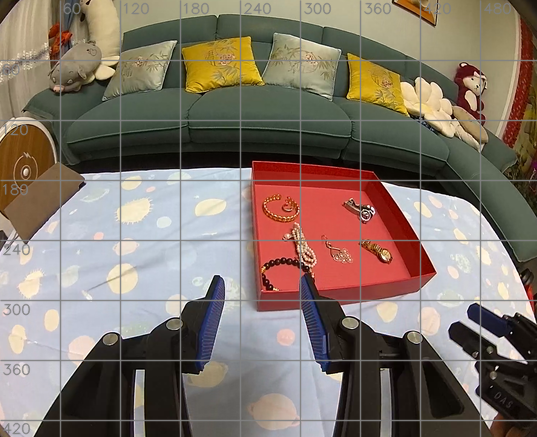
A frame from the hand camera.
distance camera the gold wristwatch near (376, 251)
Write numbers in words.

Thirty centimetres

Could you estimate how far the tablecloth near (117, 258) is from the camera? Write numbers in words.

Twenty-five centimetres

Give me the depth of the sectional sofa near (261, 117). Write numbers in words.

Eighty-four centimetres

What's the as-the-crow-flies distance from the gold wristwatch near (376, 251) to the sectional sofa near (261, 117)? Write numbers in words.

Seventy-two centimetres

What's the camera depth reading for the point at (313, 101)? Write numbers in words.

Ninety-five centimetres

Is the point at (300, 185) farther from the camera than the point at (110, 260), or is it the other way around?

The point at (300, 185)

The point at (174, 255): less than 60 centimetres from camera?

Yes

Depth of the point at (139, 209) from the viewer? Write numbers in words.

Thirty-three centimetres

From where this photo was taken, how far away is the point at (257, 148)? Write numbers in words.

Ninety-four centimetres

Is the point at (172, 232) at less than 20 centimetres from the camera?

No

